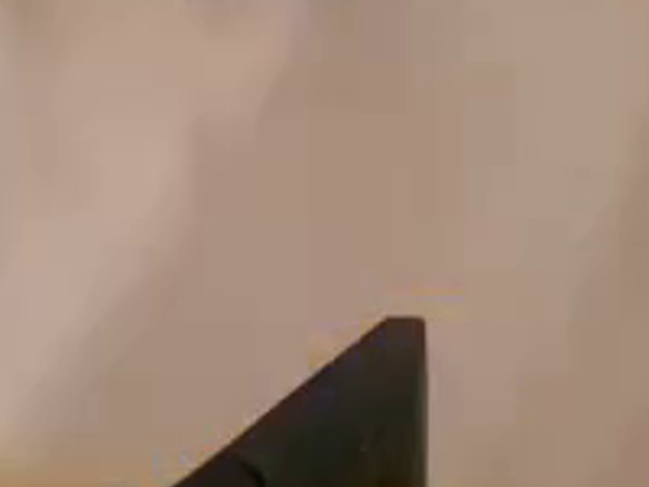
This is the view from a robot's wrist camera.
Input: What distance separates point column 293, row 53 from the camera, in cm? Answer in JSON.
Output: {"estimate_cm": 22.6}
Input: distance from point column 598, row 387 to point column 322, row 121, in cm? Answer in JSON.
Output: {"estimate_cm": 7.8}
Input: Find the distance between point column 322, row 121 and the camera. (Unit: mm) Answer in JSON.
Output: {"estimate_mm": 221}
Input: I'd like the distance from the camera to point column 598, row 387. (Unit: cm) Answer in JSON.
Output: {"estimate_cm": 20.3}
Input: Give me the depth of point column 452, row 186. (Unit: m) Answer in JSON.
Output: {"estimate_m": 0.216}
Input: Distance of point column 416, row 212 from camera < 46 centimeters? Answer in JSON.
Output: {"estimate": true}
